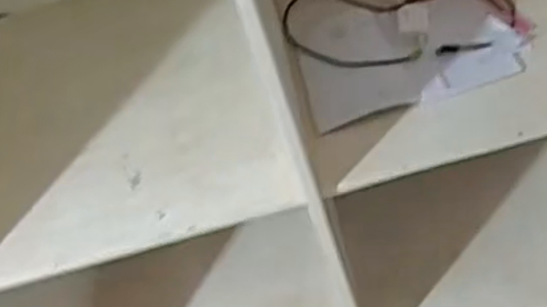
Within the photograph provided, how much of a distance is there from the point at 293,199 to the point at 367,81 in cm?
20.8

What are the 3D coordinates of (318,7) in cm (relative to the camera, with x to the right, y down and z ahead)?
(7.4, -24.2, 129.1)

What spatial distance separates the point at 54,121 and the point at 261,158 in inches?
13.60

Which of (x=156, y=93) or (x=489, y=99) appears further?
(x=156, y=93)

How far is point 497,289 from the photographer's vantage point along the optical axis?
1.367m

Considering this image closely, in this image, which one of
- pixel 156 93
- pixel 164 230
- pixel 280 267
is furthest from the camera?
pixel 280 267

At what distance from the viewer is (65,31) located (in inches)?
47.84

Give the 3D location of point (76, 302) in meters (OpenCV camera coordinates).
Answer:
(-0.342, 0.261, 1.487)

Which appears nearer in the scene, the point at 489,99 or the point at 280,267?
the point at 489,99

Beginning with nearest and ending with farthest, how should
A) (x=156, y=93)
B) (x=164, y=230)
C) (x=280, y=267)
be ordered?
(x=164, y=230)
(x=156, y=93)
(x=280, y=267)

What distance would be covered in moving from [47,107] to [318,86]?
402 mm

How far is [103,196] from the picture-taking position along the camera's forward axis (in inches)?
44.09

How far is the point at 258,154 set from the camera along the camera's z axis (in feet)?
3.522

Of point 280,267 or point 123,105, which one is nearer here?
point 123,105

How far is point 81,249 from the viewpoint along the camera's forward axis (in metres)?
1.090

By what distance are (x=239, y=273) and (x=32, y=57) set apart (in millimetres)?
518

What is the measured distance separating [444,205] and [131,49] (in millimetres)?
587

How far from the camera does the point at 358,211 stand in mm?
1361

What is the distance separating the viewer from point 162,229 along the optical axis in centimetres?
107.3

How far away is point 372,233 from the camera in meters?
1.367

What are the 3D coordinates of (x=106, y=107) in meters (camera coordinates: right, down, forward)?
(-0.251, -0.072, 1.258)

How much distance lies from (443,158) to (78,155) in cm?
54.0

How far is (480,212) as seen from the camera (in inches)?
54.33
